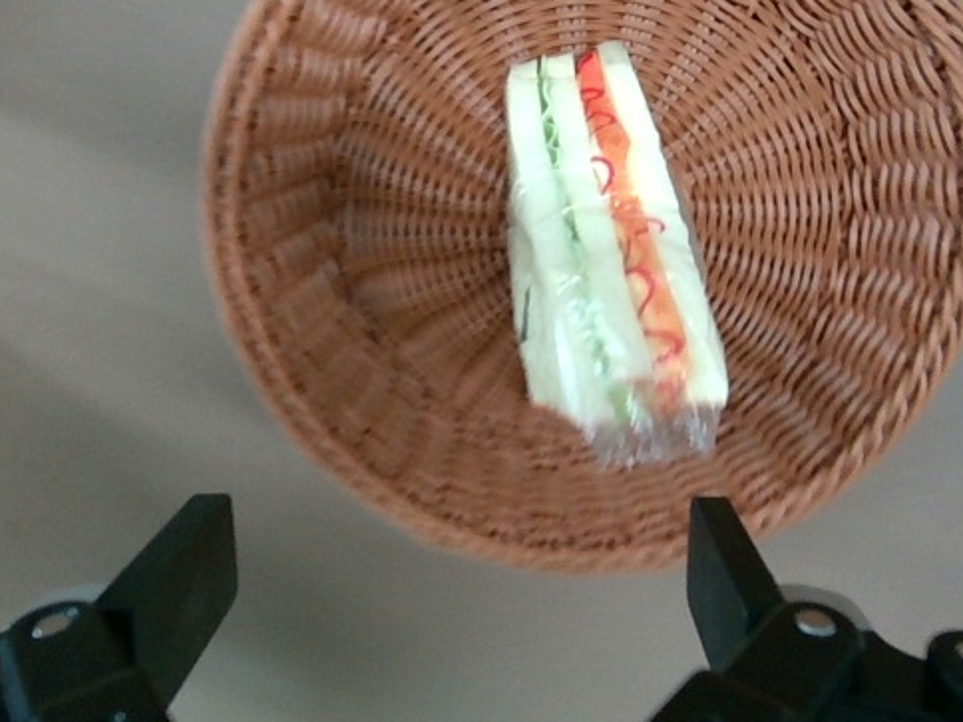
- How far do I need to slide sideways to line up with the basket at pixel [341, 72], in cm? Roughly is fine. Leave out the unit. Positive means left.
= +6
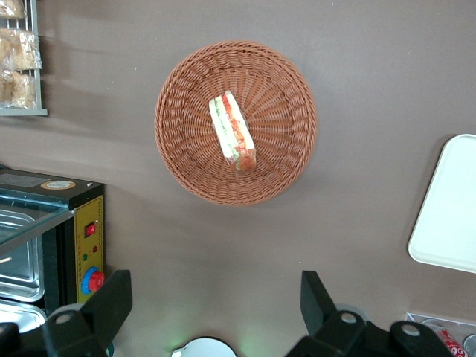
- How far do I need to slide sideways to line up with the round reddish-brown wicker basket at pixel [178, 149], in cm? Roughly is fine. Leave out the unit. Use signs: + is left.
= +10
